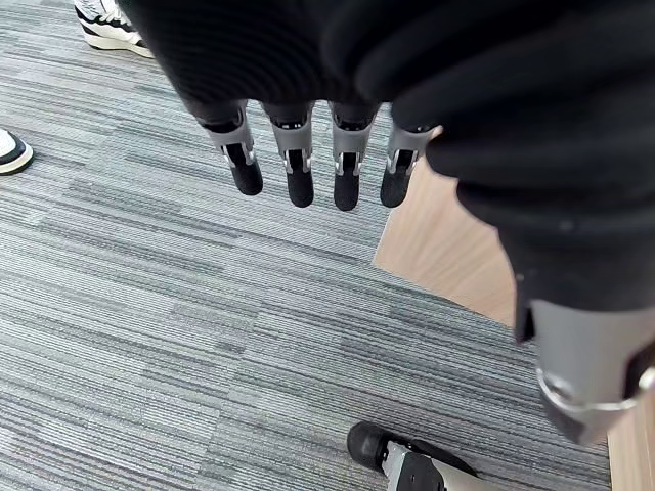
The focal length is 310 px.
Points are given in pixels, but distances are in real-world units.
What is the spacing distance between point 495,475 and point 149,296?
24.20 inches

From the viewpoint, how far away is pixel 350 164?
0.148 m

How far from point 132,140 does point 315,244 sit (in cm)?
50.6

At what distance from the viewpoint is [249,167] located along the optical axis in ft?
0.467

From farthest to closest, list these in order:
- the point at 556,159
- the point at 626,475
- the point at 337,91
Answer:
1. the point at 626,475
2. the point at 337,91
3. the point at 556,159

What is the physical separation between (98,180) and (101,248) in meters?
0.175

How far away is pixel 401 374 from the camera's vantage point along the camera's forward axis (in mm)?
504

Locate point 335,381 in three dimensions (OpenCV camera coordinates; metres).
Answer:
(-0.003, 0.203, 0.495)

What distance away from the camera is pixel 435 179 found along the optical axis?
12.30 inches

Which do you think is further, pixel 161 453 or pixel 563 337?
pixel 161 453

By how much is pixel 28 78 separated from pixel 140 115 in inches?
13.77

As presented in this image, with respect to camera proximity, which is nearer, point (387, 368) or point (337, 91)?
point (337, 91)

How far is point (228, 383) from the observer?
485mm

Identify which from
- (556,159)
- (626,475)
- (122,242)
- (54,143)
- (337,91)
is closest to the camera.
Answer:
(556,159)

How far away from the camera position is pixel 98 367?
48.6 cm

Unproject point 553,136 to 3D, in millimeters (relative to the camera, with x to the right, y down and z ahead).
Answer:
(27, -14, 39)

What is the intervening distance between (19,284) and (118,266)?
0.161 meters

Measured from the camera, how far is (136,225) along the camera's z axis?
0.611 m

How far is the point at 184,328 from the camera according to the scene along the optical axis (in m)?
0.520

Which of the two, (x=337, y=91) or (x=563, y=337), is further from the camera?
(x=337, y=91)

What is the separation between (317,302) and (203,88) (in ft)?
1.637

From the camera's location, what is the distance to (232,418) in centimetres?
46.4

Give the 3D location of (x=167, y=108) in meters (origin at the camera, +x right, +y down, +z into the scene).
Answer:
(-0.422, -0.358, 0.775)
